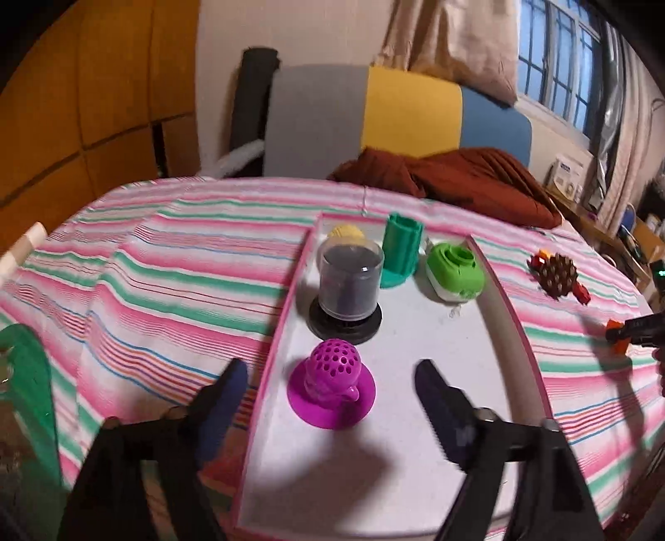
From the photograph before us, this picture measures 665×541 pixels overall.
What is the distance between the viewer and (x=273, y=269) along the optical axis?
0.251 m

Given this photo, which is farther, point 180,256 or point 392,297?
point 180,256

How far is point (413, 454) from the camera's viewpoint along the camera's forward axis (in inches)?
4.86

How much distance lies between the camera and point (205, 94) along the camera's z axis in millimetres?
900

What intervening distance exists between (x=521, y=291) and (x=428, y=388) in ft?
0.847

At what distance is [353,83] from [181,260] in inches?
35.15

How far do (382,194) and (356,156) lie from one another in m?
0.537

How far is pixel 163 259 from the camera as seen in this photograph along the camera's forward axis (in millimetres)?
259

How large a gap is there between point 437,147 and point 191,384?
1004 millimetres

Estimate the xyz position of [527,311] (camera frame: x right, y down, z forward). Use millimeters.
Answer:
(221, 23, 224)

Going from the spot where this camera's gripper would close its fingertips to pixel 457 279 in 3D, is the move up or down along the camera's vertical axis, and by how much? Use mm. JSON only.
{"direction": "up", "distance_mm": 44}

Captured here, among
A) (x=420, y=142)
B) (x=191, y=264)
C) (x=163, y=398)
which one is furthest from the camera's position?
(x=420, y=142)

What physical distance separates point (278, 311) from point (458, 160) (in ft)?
2.097

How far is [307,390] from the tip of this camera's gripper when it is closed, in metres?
0.029

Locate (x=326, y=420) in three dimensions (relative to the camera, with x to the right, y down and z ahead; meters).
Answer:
(-0.002, 0.077, 0.138)

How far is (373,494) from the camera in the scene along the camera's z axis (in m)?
0.106

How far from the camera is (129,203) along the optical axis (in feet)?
1.301

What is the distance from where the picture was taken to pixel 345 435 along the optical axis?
0.133 meters

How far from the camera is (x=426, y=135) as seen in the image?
76.7cm

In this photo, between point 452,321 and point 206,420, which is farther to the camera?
point 452,321

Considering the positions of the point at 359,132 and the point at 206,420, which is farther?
the point at 359,132

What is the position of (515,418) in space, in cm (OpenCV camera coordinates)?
(13.6, 9.3, 13.3)

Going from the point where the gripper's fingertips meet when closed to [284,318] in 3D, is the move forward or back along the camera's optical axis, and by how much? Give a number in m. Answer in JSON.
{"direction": "forward", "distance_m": 0.032}

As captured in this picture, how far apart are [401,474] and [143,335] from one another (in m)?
0.222

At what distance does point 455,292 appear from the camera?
204 millimetres

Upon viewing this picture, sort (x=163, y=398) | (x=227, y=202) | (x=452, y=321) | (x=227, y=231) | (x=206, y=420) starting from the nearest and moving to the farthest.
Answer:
(x=206, y=420) < (x=163, y=398) < (x=452, y=321) < (x=227, y=231) < (x=227, y=202)

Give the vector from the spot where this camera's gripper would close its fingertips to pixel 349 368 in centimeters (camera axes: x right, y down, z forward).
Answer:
(1.0, 0.5, -0.5)
